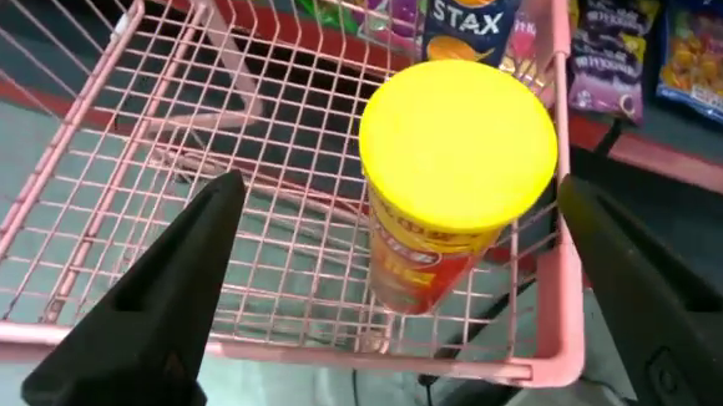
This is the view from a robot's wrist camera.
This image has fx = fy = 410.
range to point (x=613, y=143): 56.0 cm
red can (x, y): (x=455, y=161)
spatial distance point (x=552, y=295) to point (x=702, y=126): 52.7 cm
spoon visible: no
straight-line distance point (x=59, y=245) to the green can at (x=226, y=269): can't see any green can
